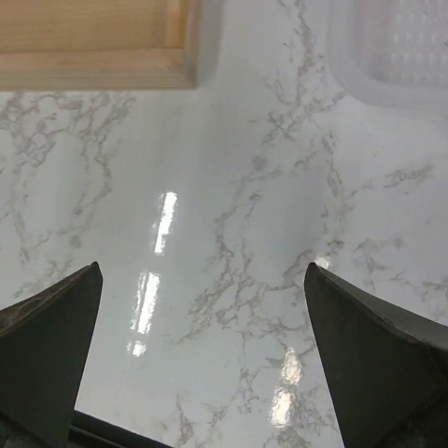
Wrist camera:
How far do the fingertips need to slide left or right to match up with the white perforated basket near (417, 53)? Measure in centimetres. About 17.7 cm to the right.
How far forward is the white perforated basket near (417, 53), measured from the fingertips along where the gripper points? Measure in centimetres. Something like 21.6 cm.
